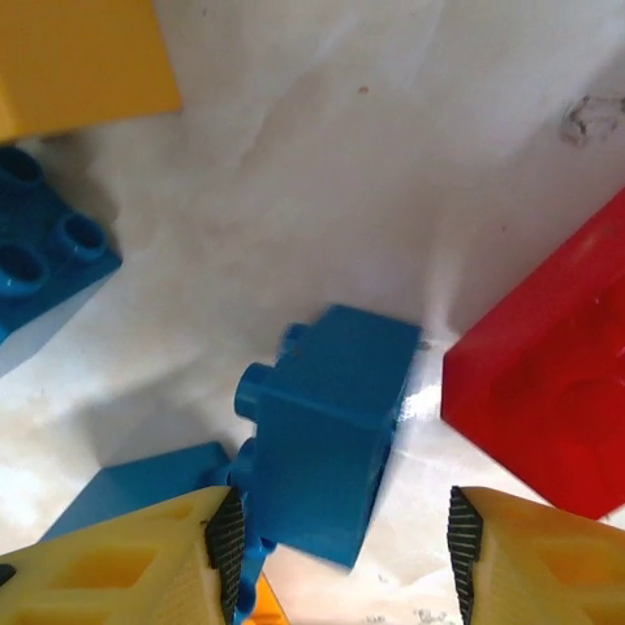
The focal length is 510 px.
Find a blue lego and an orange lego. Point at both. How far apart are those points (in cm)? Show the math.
Blue lego: at (324, 406), depth ≈ 7.3 cm
Orange lego: at (18, 68), depth ≈ 5.5 cm
Gap across the image ≈ 5.2 cm
Depth gap = 7.3 - 5.5 = 1.8 cm
Distance = √(gap across the image² + depth gap²) = √(5.2² + 1.8²) = 5.5 cm
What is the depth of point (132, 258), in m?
0.10
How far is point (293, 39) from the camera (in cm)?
8.0
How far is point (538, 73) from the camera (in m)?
0.08
